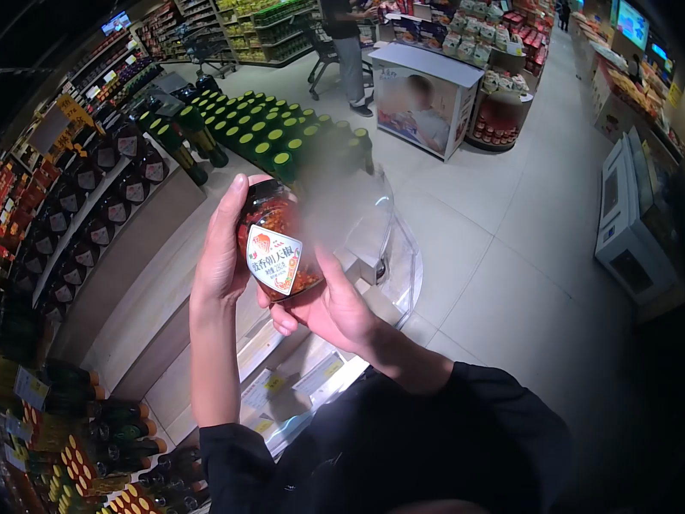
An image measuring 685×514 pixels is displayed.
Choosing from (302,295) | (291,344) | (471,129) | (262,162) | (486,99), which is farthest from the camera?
(471,129)

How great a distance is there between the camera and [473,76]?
1.428 m

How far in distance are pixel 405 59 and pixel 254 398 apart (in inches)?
86.06

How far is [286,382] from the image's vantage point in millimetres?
728

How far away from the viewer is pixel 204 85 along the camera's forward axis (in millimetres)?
974

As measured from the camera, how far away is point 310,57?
10.760ft

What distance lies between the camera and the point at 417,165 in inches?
89.14

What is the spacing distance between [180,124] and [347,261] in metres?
0.665

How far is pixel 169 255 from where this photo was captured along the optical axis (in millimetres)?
590

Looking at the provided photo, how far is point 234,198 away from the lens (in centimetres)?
19.7

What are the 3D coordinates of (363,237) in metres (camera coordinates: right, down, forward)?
(0.060, -0.054, 0.743)

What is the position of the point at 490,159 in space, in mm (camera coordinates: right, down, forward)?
(1526, -970, 2247)

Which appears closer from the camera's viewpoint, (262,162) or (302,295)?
(302,295)

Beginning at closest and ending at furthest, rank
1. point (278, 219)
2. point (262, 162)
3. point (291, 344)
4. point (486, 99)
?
point (278, 219) < point (262, 162) < point (291, 344) < point (486, 99)

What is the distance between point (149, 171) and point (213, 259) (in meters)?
0.485

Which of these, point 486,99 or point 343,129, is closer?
point 343,129

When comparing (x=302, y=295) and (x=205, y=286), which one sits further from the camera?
(x=302, y=295)

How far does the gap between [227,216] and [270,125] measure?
2.028 ft

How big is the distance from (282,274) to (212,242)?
0.067m

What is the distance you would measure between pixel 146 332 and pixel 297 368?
0.453m

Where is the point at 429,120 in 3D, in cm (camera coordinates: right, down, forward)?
(71.3, -108.4, 183.7)

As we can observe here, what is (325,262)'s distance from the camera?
0.240m

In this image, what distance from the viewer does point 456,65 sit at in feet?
4.906
